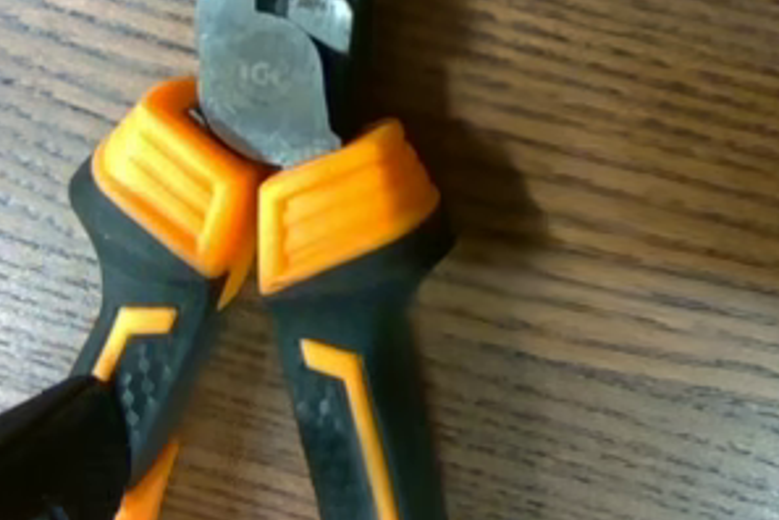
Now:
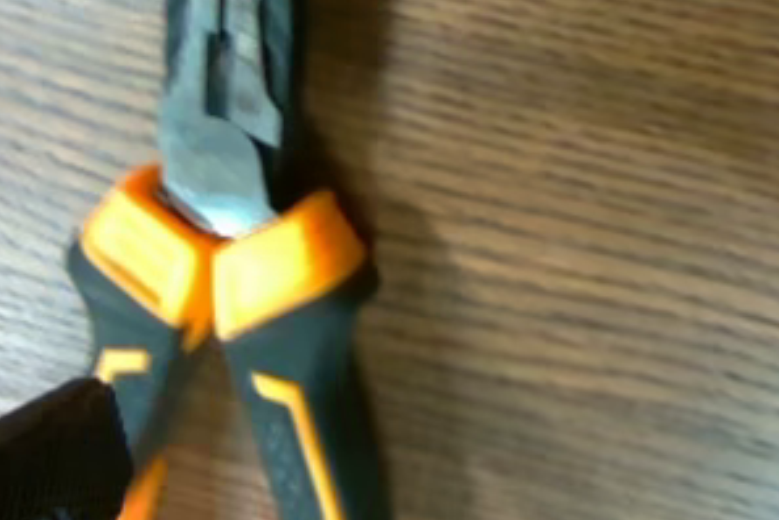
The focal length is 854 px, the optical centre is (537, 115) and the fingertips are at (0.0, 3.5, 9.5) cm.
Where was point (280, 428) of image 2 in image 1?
[331, 407]
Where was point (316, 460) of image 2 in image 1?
[371, 449]
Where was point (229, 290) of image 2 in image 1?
[277, 231]
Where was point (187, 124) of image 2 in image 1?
[232, 22]
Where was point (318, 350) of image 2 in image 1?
[380, 314]
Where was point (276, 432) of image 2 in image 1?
[325, 410]
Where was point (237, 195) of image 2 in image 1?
[291, 114]
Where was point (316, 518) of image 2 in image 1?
[366, 517]
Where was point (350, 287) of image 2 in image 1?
[420, 238]
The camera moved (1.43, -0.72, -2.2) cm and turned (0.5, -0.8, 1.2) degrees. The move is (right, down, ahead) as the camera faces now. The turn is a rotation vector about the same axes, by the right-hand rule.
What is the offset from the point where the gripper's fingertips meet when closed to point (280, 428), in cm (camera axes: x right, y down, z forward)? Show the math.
In image 1: (331, 407)
Lens distortion: small
Without the rotation = (331, 407) rotated by (-0.5, 0.8, -1.2) degrees = (349, 419)
Parallax in x = 349 − 280 = 69 px
Pixels from centre = 349 − 537 = -188 px
Depth = (focal length × move right − pixels from centre × move ahead) / parallax = (854 × 1.43 − (-188) × (-2.2)) / 69 = (1221.22 − 413.6) / 69 = 807.62 / 69 = 11.7 cm
Right of the camera = (x − centre x) × depth / focal length = (280 − 537) × 11.7 / 854 = -3.5 cm
Down from the camera = (y − centre y) × depth / focal length = (428 − 115) × 11.7 / 854 = 4.3 cm
From the fingertips = (right, down, depth) − fingertips = (-3.5, 4.3, 11.7) − (0.0, 3.5, 9.5) = (-3.5, 0.8, 2.2) cm
Is that point where the fingertips would close? no
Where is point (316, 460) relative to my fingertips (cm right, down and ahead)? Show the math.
In image 1: (371, 449)
Lens distortion: small
Without the rotation = (371, 449) rotated by (-0.5, 0.8, -1.2) degrees = (390, 460)
Parallax in x = 390 − 316 = 74 px
Pixels from centre = 390 − 537 = -147 px
Depth = (focal length × move right − pixels from centre × move ahead) / parallax = (854 × 1.43 − (-147) × (-2.2)) / 74 = (1221.22 − 323.4) / 74 = 897.82 / 74 = 12.1 cm
Right of the camera = (x − centre x) × depth / focal length = (316 − 537) × 12.1 / 854 = -3.1 cm
Down from the camera = (y − centre y) × depth / focal length = (460 − 115) × 12.1 / 854 = 4.9 cm
From the fingertips = (right, down, depth) − fingertips = (-3.1, 4.9, 12.1) − (0.0, 3.5, 9.5) = (-3.1, 1.4, 2.6) cm
Is that point where the fingertips would close? no
